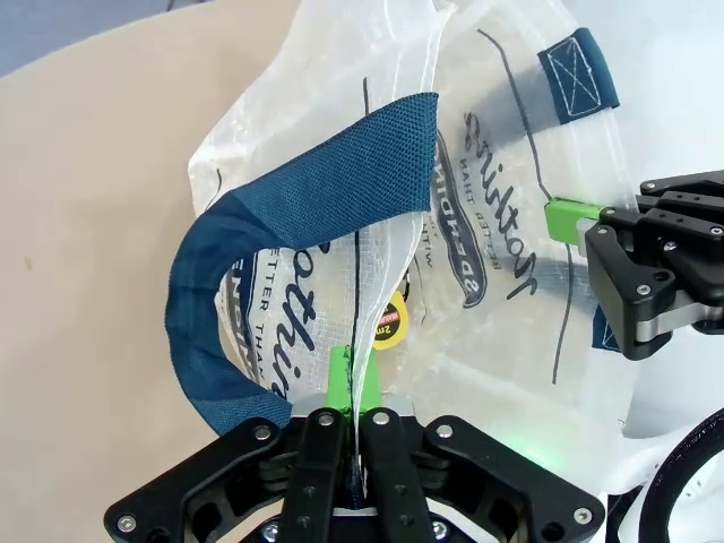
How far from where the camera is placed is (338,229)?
14.0cm

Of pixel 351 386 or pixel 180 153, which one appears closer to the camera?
pixel 351 386

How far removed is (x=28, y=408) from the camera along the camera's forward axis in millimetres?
284

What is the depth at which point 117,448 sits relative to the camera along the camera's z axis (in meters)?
0.32

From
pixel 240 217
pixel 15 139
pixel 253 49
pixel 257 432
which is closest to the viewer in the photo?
pixel 257 432

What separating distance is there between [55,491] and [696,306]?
1.612 feet

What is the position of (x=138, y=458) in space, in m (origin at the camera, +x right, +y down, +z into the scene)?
(-0.205, 0.171, 0.331)

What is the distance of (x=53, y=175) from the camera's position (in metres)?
0.30

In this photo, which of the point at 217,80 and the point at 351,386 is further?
the point at 217,80

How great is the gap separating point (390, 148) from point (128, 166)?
12.41 inches

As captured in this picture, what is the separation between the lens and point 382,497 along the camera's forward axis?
0.255 ft

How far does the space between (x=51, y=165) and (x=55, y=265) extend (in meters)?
0.09

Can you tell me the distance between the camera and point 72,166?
309 mm

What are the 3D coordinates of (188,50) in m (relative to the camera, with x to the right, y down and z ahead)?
(-0.170, -0.238, 0.355)

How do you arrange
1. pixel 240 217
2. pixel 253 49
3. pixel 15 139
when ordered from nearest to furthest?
pixel 240 217
pixel 15 139
pixel 253 49

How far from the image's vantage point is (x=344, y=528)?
74mm

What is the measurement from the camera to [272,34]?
1.295 ft

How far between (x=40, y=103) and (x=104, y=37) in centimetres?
9.5

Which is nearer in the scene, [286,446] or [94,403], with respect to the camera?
[286,446]

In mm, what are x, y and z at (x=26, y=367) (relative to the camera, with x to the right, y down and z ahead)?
(-300, 80, 287)

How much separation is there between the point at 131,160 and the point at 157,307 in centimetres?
14.0

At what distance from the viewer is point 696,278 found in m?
0.10

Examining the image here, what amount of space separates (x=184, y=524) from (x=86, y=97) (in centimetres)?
39.9
